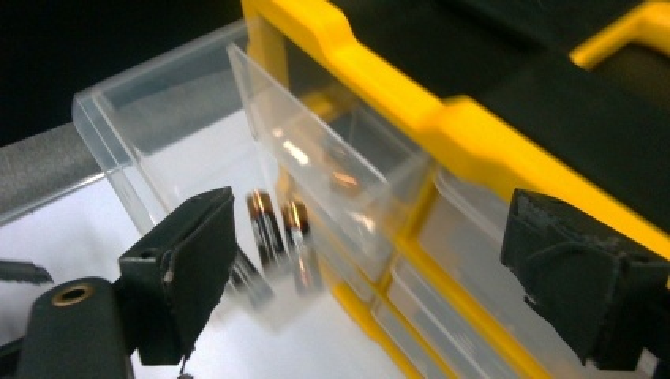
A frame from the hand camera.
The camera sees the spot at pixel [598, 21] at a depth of 15 cm.
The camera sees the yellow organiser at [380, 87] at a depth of 13 cm.
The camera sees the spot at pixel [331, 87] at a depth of 25 cm.
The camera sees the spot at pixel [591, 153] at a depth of 11 cm.
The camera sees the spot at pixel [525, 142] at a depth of 11 cm.
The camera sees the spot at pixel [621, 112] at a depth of 12 cm.
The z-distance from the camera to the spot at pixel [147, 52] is 111 cm.
